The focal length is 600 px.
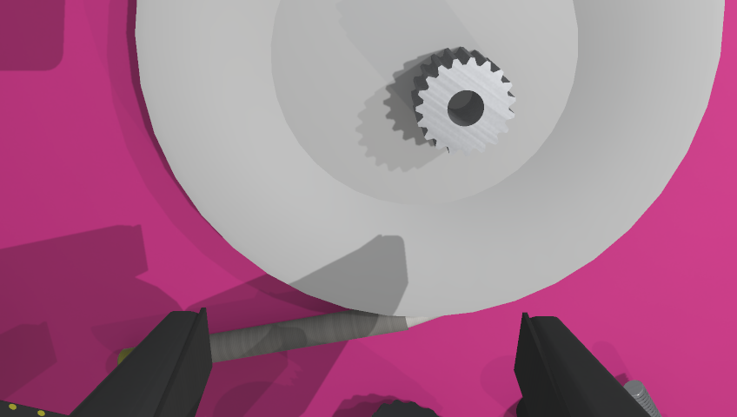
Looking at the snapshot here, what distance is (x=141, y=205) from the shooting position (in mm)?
204

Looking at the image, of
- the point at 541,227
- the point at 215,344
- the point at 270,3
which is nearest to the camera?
the point at 270,3

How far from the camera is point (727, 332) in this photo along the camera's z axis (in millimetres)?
224

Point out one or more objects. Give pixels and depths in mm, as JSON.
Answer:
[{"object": "pen", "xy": [302, 334], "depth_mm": 213}, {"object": "gear", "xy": [469, 117], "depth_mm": 174}, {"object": "plate", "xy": [358, 165], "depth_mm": 194}]

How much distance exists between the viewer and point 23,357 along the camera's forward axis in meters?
0.23

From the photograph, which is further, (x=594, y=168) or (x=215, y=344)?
(x=215, y=344)

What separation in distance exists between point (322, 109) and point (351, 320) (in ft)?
0.24

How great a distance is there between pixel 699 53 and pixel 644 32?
0.053 feet

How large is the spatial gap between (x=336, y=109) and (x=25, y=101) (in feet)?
0.32

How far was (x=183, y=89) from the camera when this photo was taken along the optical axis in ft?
0.57

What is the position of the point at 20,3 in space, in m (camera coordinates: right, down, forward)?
(-0.104, -0.061, 0.179)

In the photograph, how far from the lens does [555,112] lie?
7.38 inches

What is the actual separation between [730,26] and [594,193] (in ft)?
0.21

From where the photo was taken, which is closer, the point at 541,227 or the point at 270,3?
the point at 270,3

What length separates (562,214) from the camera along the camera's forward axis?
19.2 cm

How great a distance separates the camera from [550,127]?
0.621 feet

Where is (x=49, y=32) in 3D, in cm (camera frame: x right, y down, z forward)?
(-9.7, -5.3, 18.2)

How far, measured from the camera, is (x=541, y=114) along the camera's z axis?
18.8 cm
